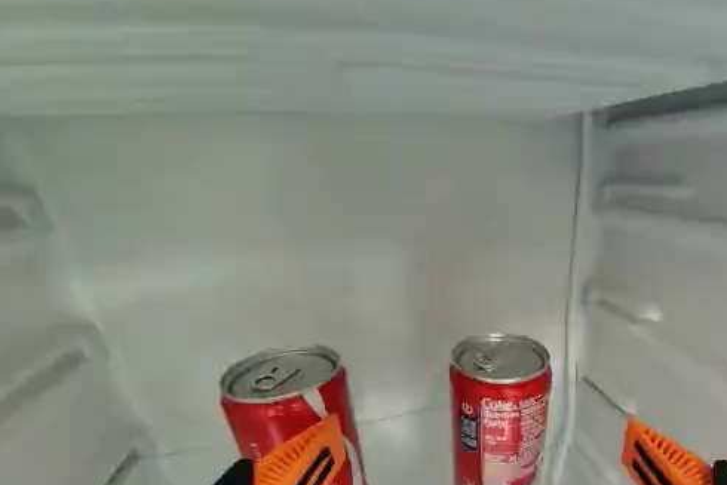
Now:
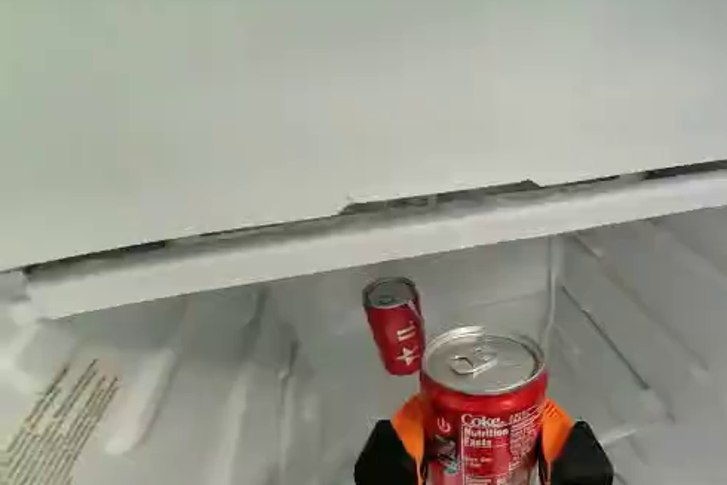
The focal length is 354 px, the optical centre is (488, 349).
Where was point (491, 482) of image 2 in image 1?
moved
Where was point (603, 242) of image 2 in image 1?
[661, 298]
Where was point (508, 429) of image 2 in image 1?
moved
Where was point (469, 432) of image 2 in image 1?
moved
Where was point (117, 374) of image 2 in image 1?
out of view
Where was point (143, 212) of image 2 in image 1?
out of view
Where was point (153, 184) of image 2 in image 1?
out of view
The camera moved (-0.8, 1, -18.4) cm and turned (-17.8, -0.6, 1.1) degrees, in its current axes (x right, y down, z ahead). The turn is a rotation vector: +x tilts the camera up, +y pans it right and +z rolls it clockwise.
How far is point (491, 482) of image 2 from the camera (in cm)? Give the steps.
In image 1: it moved, so can't triangulate
Estimated depth ≈ 15.7 cm
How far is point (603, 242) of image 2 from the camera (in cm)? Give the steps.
In image 1: (661, 298)
Lens distortion: small
Without the rotation = (661, 298) rotated by (17.8, 0.6, -1.1) degrees = (682, 172)
Parallax in x = 682 - 603 = 79 px
Pixels from centre = 682 - 488 = 194 px
Depth = (focal length * move right - pixels from centre * move ahead) / parallax = (354 * (-0.8) - 194 * (-18.4)) / 79 = (-283.2 - (-3569.6)) / 79 = 3286.4 / 79 = 41.6 cm
